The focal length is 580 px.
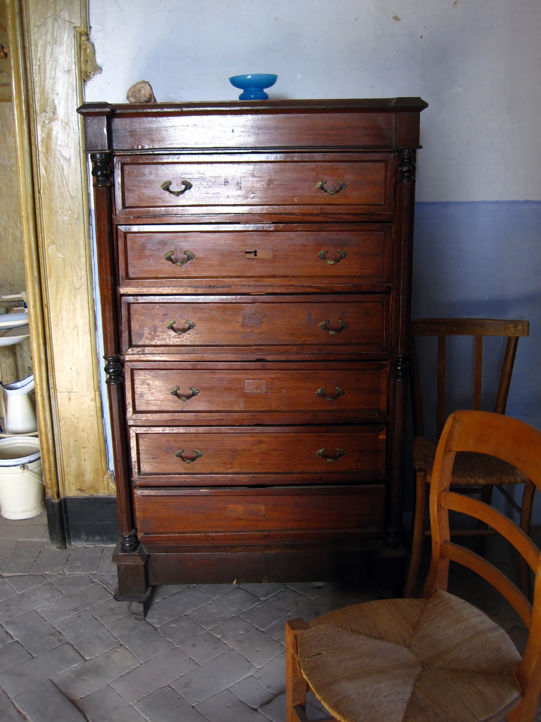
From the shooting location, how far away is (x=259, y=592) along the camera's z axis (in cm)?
252

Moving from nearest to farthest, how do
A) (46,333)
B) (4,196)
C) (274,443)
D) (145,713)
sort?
(145,713), (274,443), (46,333), (4,196)

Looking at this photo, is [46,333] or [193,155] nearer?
[193,155]

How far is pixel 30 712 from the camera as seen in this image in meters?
1.91

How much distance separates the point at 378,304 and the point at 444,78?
117cm

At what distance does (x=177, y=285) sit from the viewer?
2.14 m

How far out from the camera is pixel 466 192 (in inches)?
104

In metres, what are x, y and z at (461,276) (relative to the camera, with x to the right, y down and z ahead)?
(0.90, -0.40, 2.74)

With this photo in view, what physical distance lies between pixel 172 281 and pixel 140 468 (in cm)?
76

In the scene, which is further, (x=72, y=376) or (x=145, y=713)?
(x=72, y=376)

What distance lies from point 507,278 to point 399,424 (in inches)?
40.6

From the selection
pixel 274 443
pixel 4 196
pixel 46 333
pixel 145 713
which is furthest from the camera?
pixel 4 196

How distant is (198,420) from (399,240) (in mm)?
1018

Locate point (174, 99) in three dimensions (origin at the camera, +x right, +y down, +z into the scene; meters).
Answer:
(-0.43, -1.17, 2.58)

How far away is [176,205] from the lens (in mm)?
2105

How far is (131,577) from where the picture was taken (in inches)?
92.1

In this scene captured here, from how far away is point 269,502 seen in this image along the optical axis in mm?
2318

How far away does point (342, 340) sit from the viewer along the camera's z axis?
2.20 metres

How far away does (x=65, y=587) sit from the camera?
102 inches

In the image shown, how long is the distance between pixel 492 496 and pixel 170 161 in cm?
220

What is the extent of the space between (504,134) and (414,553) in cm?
188

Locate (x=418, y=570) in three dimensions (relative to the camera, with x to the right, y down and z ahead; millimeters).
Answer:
(599, 852, 2342)

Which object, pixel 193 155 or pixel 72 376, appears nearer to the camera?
pixel 193 155
